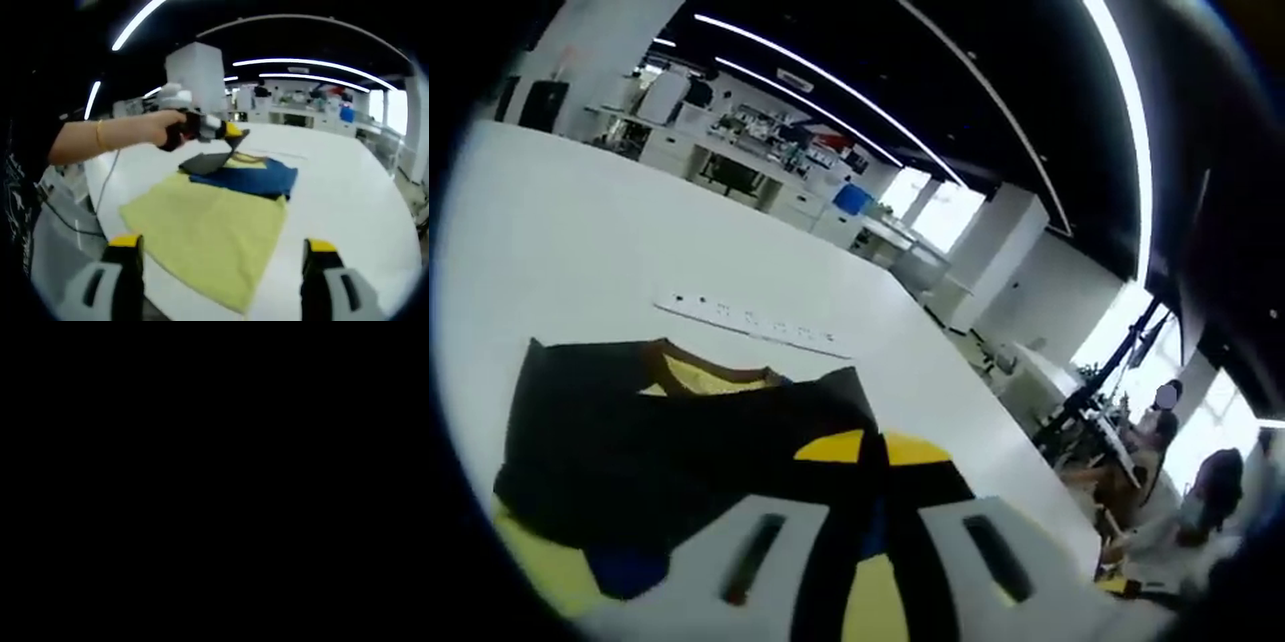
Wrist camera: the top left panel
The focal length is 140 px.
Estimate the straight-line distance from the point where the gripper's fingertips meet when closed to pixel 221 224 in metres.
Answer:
0.13

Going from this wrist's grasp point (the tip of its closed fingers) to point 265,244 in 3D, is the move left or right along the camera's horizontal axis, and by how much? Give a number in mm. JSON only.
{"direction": "right", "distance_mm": 61}

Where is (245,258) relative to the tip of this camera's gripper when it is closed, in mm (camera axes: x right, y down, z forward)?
(26, 72, 54)

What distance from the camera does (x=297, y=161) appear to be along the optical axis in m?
0.44

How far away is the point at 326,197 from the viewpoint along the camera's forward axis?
0.870 ft

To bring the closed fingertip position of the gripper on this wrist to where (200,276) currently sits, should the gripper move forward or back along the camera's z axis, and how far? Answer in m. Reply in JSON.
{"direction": "forward", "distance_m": 0.034}

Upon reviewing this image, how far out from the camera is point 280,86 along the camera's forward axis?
4.94 meters

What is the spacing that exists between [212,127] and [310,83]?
6.81 metres

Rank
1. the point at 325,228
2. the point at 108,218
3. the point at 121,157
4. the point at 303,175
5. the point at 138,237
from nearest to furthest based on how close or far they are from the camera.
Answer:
the point at 138,237, the point at 325,228, the point at 108,218, the point at 303,175, the point at 121,157

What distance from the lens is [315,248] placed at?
0.08 meters

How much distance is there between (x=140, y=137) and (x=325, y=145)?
0.77m

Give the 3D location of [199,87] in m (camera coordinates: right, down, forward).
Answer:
(-0.428, -1.791, 2.502)

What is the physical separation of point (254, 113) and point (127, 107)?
17.072 feet

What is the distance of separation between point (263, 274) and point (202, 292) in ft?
0.29

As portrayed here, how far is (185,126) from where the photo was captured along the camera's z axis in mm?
247

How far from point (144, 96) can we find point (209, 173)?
6.40 m

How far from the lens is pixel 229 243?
212mm

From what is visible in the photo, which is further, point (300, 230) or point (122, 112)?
point (122, 112)

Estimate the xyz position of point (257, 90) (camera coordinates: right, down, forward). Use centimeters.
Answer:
(110.5, -255.9, 365.8)

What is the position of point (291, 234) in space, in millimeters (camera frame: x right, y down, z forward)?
(123, 105, 207)

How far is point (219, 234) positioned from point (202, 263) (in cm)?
6.0

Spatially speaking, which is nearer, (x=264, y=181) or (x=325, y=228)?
(x=325, y=228)

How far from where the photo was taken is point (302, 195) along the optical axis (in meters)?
0.29

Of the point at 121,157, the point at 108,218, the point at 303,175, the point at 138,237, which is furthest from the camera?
the point at 121,157

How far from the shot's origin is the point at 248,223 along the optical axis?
24.4 centimetres

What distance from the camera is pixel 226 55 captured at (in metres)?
3.44

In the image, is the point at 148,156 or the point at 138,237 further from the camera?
the point at 148,156
